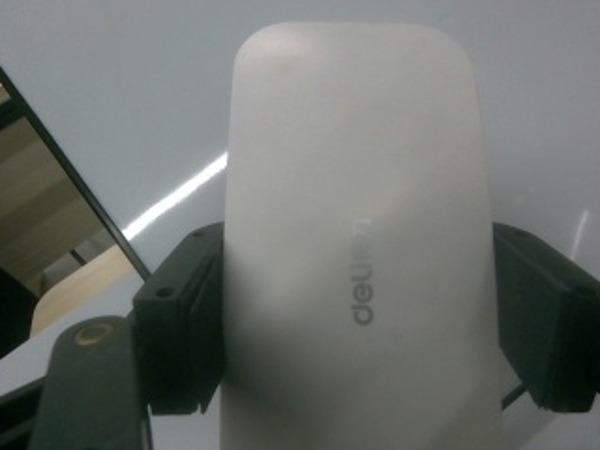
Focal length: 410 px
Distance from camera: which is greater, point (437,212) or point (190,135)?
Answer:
point (190,135)
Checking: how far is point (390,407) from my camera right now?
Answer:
around 0.084 m
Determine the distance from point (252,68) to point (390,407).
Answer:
around 0.084 m
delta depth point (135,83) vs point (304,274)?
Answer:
around 0.053 m
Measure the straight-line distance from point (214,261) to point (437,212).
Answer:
around 0.051 m
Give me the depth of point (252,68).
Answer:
around 0.100 m
